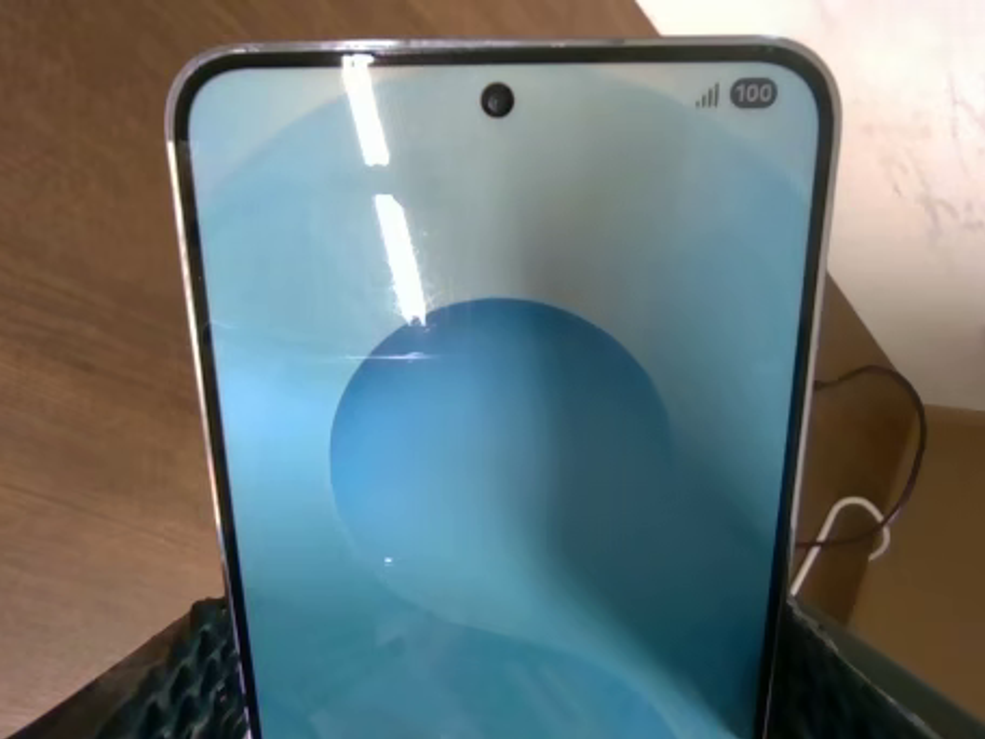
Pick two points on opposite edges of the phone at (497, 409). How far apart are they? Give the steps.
Actual size ~ 7.1 cm
Edge pixels: (205, 411), (804, 407)
Size in the image = sqrt((804 - 205)**2 + (411 - 407)**2) = 599 px
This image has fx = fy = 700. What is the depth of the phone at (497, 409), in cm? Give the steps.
Depth = focal length * actual size / size in the image = 700 * 7.1 / 599 = 8.3 cm
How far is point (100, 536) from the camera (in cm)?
34.8
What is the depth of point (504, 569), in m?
0.089
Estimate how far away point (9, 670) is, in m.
0.330
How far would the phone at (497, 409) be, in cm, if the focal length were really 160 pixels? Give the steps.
Depth = focal length * actual size / size in the image = 160 * 7.1 / 599 = 1.9 cm
